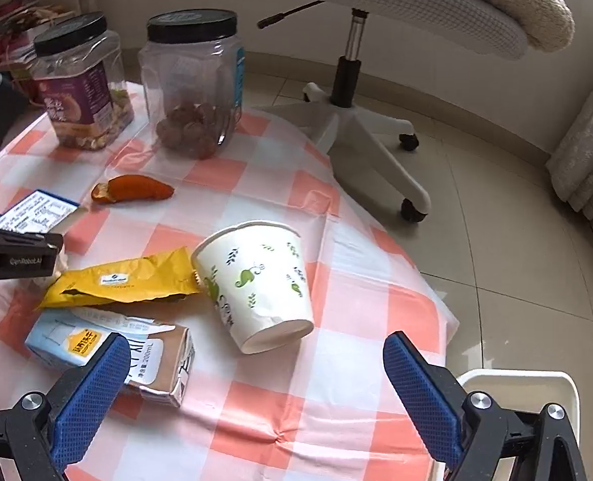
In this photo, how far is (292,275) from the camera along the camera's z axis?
209mm

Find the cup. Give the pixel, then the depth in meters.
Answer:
(258,284), 0.196 meters

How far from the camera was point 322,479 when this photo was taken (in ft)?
0.55

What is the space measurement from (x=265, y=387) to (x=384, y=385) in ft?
0.30

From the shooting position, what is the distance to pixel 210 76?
26.7 cm

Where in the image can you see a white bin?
[516, 384]

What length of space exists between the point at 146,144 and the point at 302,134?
213 millimetres

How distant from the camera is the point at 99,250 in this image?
9.66 inches

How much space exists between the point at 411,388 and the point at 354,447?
0.14 meters

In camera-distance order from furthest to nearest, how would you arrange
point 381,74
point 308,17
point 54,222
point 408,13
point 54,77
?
point 381,74 > point 308,17 > point 408,13 > point 54,77 > point 54,222

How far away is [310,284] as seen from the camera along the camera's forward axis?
0.25 metres

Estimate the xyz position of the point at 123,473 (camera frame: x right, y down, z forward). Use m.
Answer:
(-0.112, 0.160, 0.143)

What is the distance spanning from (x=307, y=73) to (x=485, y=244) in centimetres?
85.8

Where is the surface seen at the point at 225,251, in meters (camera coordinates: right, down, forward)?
(-0.049, 0.008, 0.212)

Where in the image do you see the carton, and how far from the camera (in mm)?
(159, 351), 175 mm

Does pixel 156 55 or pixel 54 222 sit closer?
pixel 54 222

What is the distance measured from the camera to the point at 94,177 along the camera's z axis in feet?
0.97

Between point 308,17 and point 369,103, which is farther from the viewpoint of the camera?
point 369,103

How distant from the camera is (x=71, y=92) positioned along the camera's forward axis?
0.829ft

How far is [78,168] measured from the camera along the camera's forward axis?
30.3cm
